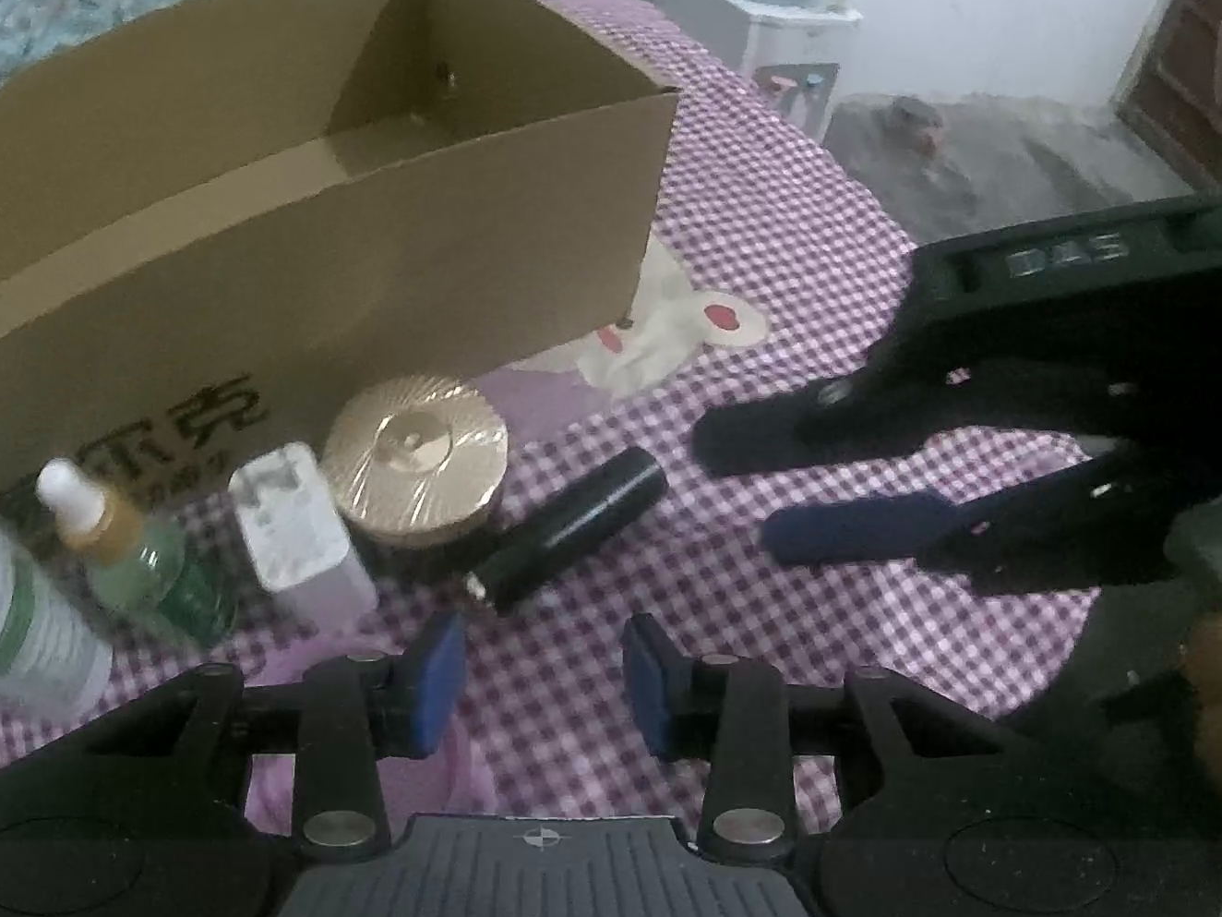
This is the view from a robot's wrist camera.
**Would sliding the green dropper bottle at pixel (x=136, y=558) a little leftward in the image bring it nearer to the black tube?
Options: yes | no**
no

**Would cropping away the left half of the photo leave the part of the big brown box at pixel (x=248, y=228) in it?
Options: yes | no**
no

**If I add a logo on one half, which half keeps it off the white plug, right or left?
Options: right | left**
right

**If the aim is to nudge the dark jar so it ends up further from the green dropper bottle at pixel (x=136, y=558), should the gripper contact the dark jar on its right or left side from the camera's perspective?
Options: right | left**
left

